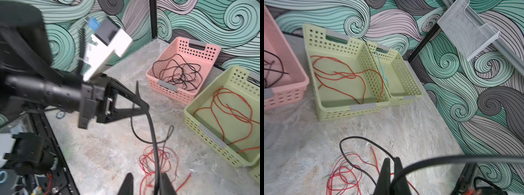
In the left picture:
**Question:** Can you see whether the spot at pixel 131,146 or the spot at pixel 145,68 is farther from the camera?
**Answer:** spot at pixel 145,68

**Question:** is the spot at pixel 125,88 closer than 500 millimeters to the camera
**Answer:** Yes

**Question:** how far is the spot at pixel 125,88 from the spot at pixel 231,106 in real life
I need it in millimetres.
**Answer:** 445

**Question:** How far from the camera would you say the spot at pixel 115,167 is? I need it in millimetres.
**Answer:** 422

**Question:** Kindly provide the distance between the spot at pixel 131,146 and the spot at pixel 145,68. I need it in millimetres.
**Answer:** 379

